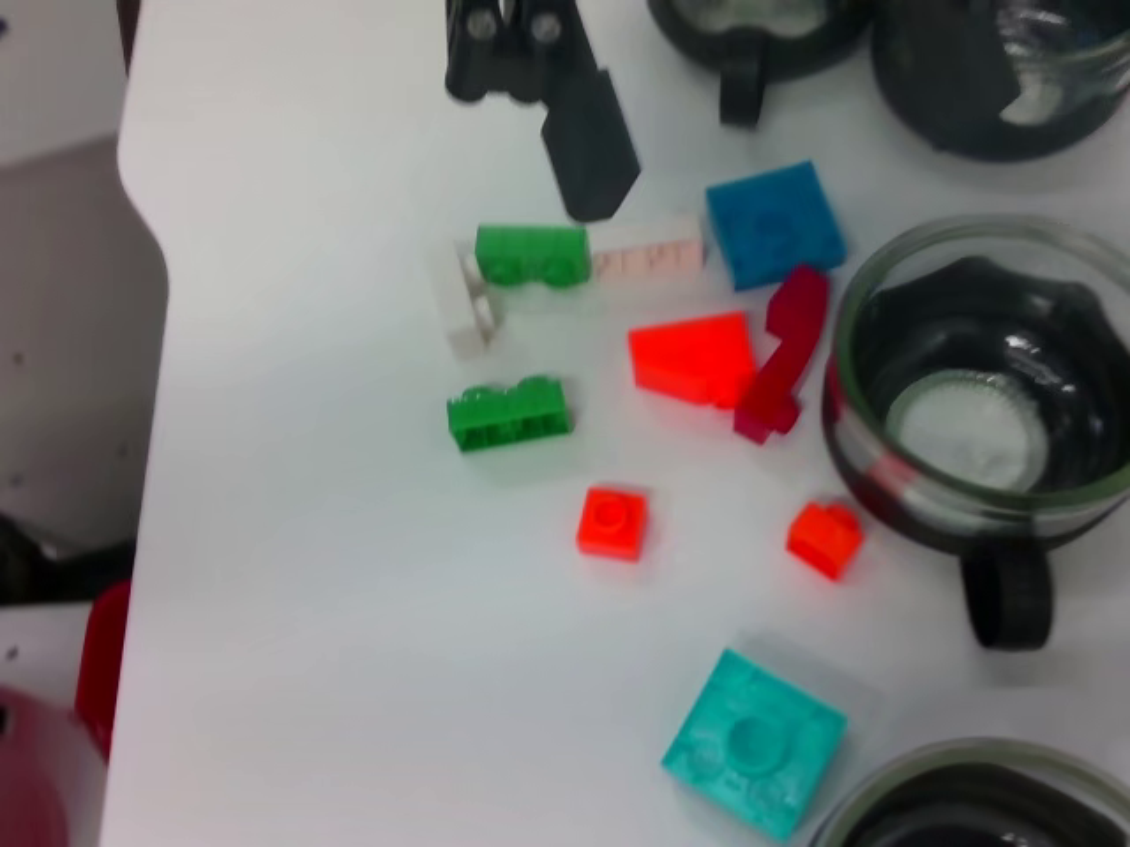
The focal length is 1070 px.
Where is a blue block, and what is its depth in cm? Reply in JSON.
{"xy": [754, 745], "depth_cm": 24.2}
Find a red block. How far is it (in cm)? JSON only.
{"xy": [700, 362], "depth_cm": 28.4}
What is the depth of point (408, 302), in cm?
31.9
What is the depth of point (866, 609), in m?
0.264
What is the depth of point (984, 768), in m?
0.217
